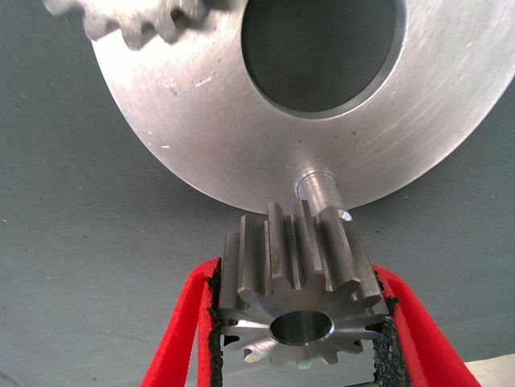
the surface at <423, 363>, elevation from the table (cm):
7.9
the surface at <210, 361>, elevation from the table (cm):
7.3
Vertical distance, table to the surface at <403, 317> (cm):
6.9
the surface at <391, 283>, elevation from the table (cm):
5.9
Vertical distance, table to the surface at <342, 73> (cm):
0.0
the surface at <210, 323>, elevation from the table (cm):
6.6
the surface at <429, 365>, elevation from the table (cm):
8.0
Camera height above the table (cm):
10.8
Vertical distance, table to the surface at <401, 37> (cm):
0.0
